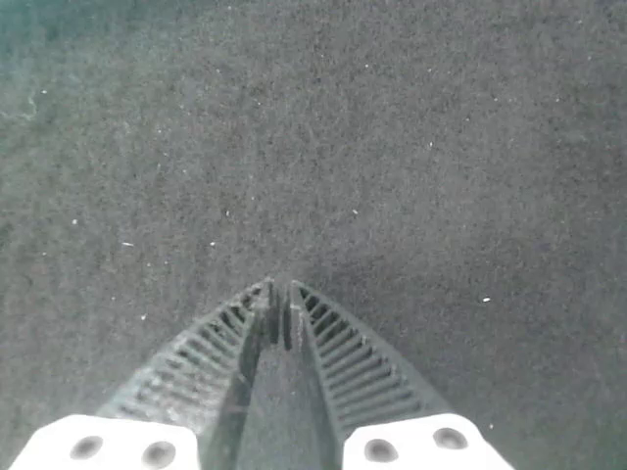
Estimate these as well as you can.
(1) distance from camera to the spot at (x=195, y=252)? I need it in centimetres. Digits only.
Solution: 14.3
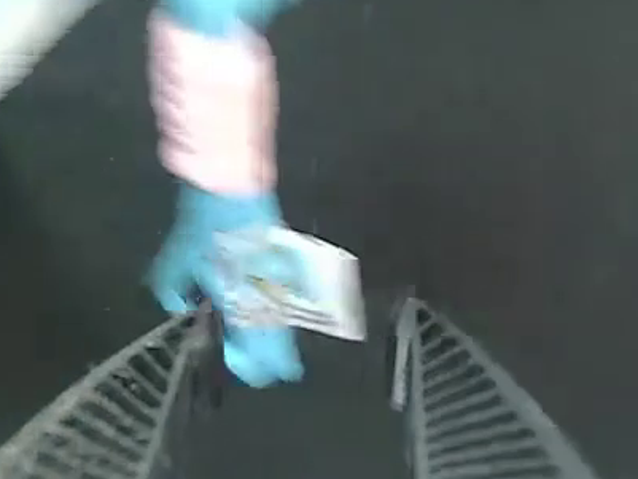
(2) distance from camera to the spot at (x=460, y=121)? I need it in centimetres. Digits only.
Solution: 30.8
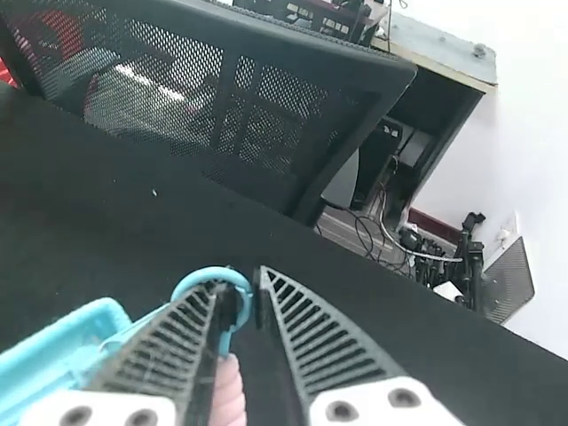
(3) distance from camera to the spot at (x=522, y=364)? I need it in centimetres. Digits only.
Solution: 38.0
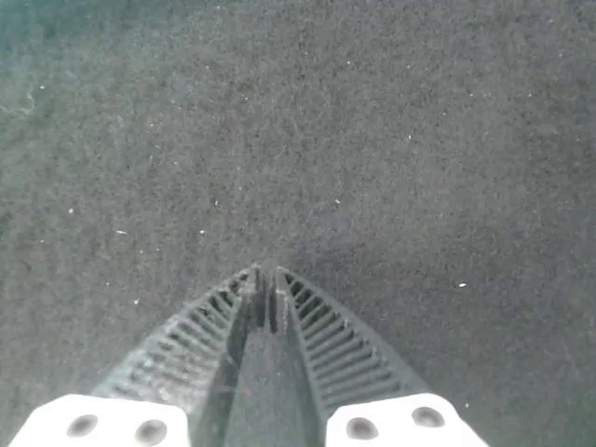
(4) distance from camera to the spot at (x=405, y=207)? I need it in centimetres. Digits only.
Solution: 13.8
